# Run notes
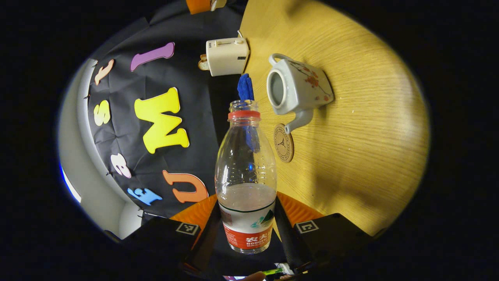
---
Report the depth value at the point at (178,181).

Approximately 64.0 centimeters

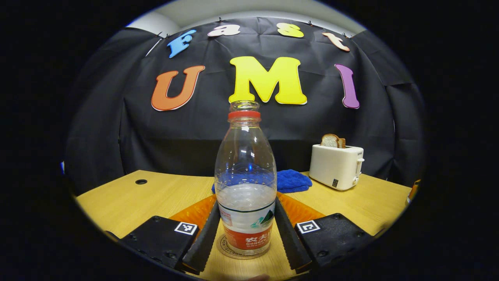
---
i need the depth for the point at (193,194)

Approximately 32.1 centimeters

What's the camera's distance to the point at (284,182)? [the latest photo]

Approximately 38.6 centimeters

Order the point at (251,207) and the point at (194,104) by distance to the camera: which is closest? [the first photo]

The point at (251,207)

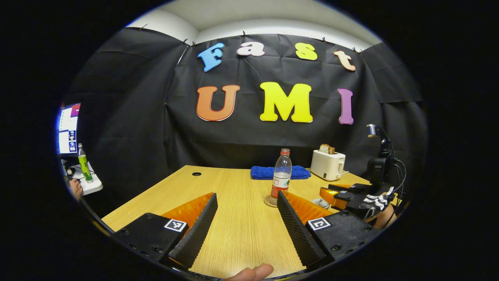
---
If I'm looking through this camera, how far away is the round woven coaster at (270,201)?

Approximately 37.9 centimeters

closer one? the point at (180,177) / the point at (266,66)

The point at (180,177)

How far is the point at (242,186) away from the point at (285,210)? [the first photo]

Approximately 4.7 centimeters

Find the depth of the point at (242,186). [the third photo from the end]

Approximately 9.4 centimeters

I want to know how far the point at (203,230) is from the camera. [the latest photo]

Approximately 7.9 centimeters

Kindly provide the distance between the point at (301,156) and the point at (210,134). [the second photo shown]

Approximately 39.0 centimeters

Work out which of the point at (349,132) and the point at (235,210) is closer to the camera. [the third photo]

The point at (235,210)

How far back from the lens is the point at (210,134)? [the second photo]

Approximately 47.2 centimeters

